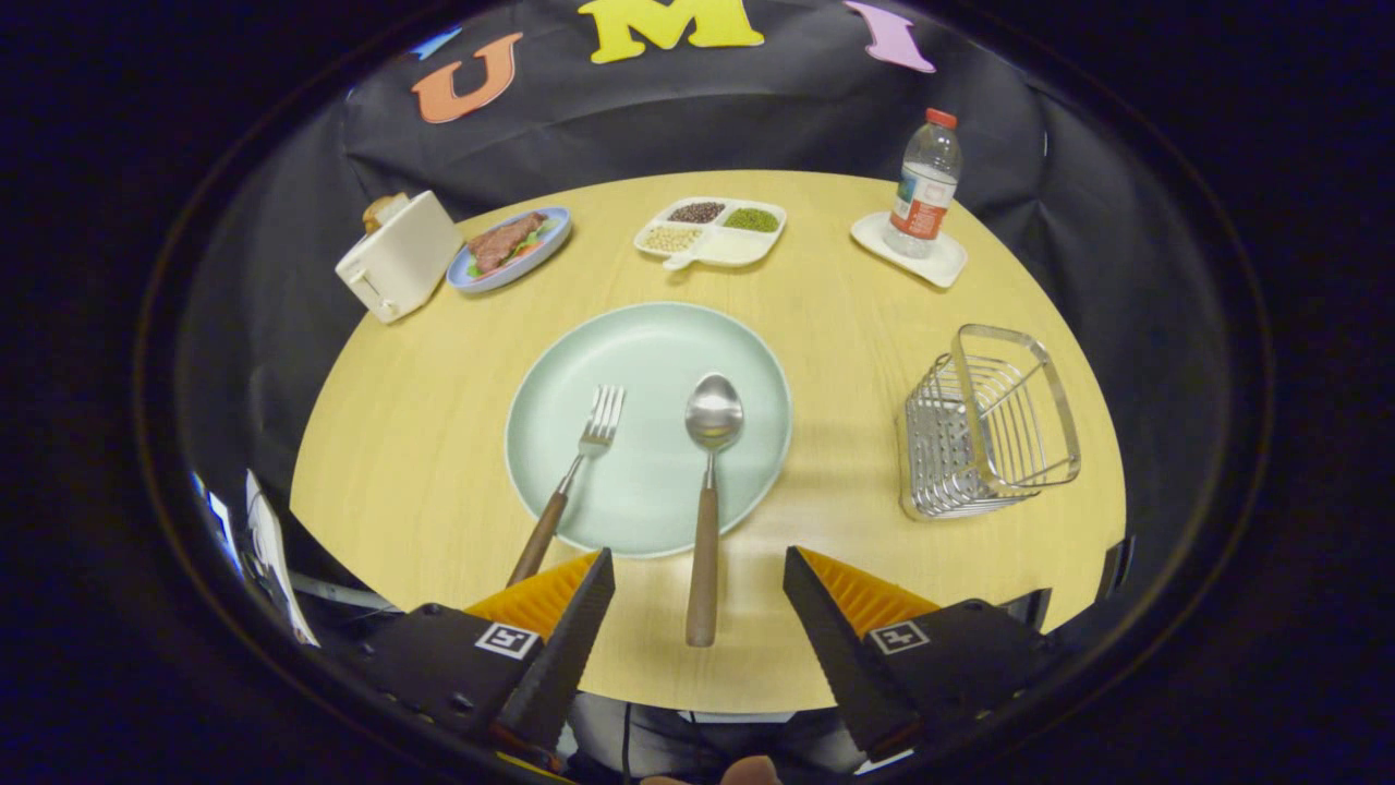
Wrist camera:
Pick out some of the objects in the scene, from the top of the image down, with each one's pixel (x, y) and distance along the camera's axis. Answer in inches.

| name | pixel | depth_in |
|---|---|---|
| white divided dish | [714, 243] | 13.7 |
| meat steak | [492, 248] | 14.7 |
| white divided dish | [947, 258] | 12.7 |
| blue oval plate | [463, 275] | 15.1 |
| metal fork | [599, 431] | 9.6 |
| light green plate | [639, 498] | 8.5 |

